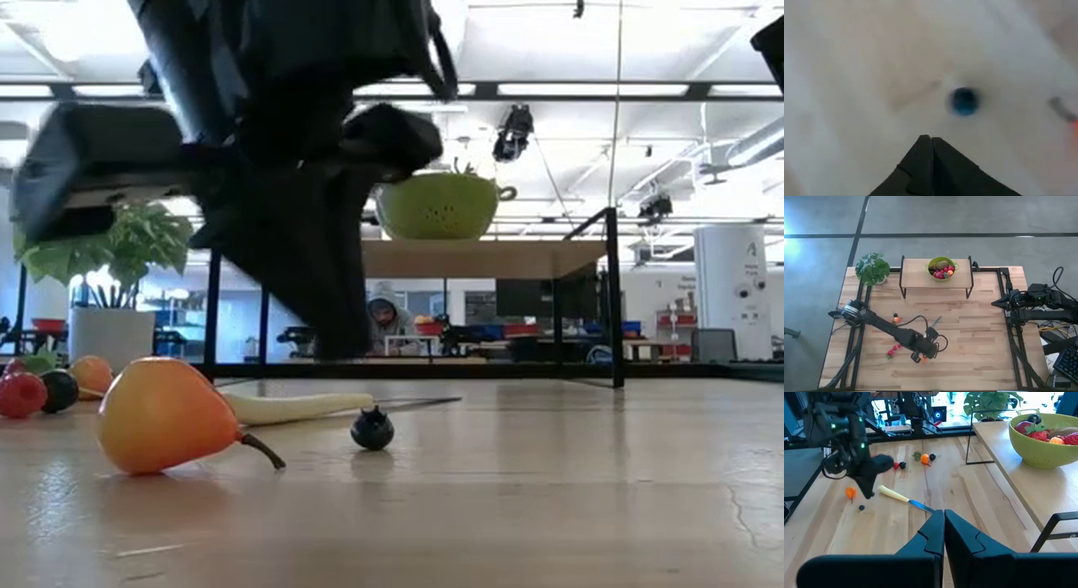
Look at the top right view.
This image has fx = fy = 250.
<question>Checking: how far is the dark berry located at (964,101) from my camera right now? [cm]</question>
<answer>~12.7 centimetres</answer>
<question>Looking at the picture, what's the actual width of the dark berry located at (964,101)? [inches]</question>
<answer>~0.6 inches</answer>
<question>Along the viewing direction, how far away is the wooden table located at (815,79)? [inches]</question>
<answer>~6.3 inches</answer>
